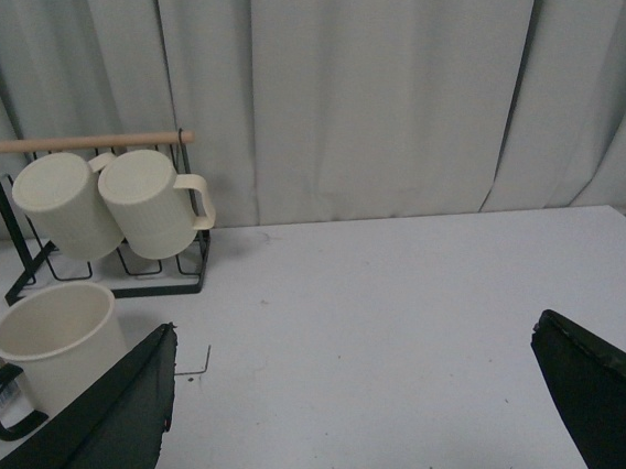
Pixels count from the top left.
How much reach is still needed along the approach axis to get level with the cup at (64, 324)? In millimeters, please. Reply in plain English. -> The forward distance from the fingertips along the approach axis to the cup at (64, 324) is 228 mm.
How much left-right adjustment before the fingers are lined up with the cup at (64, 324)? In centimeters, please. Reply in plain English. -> To line the gripper up with the cup at (64, 324), it needs to move 22.9 cm left.
